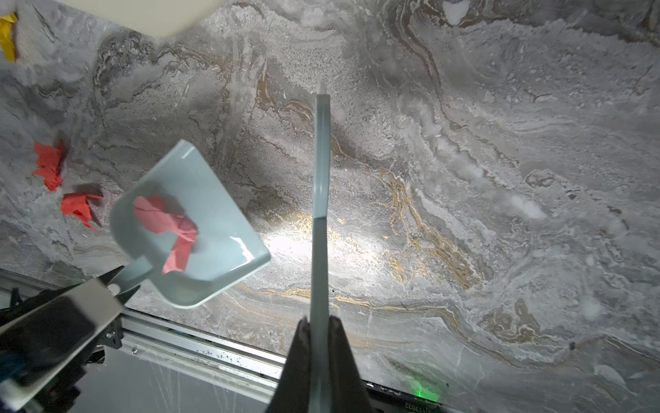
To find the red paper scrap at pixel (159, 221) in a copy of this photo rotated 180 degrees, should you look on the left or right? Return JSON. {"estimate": "right"}
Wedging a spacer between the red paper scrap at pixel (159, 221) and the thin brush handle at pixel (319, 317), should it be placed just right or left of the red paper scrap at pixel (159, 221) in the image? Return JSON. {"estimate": "right"}
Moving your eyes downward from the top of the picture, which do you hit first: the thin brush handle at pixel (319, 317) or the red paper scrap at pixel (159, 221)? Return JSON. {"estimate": "the red paper scrap"}
